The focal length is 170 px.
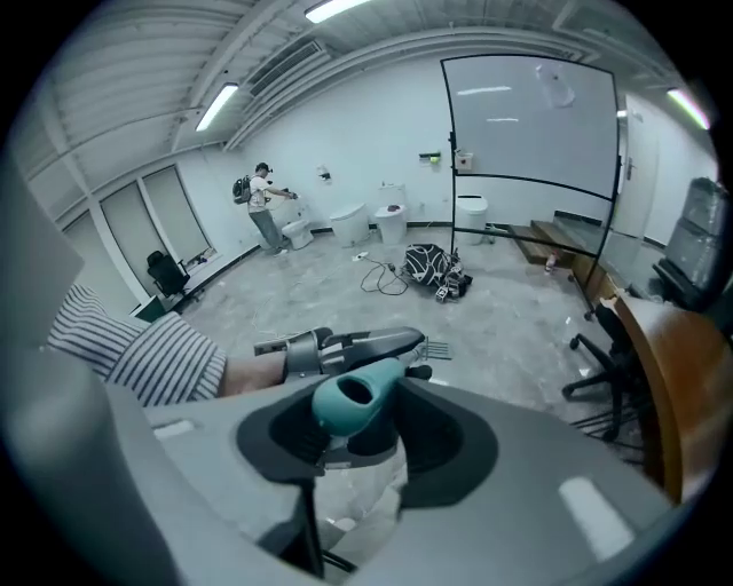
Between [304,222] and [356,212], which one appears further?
[304,222]

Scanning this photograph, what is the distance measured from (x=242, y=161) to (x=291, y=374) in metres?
5.216

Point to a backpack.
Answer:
[241,190]

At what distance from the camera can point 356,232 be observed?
2.445 metres

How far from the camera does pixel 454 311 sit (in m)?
1.139

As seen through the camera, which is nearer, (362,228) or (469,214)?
(469,214)

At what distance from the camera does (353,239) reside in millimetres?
2464

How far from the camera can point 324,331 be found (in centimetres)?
20.3

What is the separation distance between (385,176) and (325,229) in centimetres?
163.5

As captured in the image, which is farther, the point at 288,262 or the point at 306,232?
the point at 306,232

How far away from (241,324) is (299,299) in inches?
26.50

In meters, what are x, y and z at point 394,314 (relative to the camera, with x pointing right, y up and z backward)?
(0.195, -0.161, -1.244)

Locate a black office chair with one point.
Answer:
[601, 355]

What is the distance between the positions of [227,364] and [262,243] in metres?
4.073

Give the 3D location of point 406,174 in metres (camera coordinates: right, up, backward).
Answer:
(0.558, 1.722, -2.208)

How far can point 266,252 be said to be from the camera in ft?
11.035

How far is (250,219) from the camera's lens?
3524 mm

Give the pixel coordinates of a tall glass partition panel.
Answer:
(533, 126)

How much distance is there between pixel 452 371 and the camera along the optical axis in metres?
0.816

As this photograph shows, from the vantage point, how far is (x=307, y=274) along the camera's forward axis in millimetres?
2059
